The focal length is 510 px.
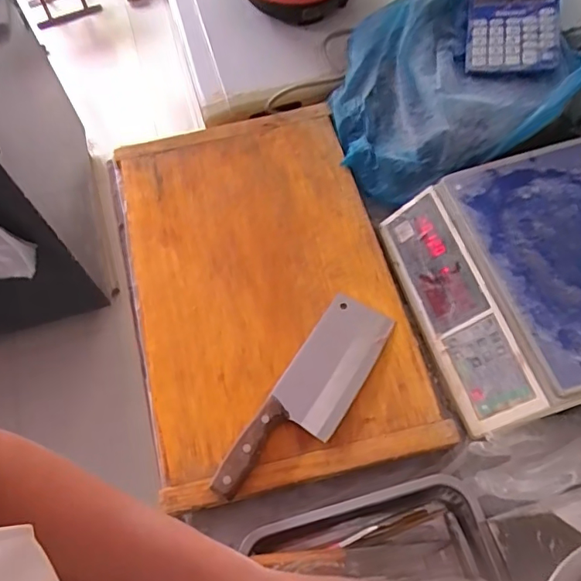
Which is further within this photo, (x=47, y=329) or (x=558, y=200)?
(x=47, y=329)

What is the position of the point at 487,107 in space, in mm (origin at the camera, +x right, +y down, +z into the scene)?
(266, -249, 713)

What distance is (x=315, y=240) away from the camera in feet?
2.526

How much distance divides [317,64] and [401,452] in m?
0.777

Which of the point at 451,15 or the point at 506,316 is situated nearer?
the point at 506,316

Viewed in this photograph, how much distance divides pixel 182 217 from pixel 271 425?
358 mm

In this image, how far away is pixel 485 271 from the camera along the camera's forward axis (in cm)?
65.9

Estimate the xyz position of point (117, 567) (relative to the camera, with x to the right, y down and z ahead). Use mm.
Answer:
(-131, 209, 371)

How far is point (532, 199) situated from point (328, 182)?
29.5cm

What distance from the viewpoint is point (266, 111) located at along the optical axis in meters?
0.880

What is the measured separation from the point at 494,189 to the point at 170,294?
0.468 m

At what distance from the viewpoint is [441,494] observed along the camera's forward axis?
606 mm

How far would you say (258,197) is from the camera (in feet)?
2.646

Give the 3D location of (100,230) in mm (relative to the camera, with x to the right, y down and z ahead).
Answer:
(-616, -192, 1627)

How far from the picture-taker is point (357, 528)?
0.597m

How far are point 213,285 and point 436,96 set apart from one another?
407 mm

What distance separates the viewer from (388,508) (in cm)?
59.9

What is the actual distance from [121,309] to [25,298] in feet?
0.988

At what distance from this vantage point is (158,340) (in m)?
0.683

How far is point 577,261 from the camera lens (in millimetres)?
644

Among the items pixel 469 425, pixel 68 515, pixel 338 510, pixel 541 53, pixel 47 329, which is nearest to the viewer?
pixel 68 515

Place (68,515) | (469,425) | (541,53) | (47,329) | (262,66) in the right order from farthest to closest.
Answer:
1. (47,329)
2. (262,66)
3. (541,53)
4. (469,425)
5. (68,515)

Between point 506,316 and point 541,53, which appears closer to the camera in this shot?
point 506,316
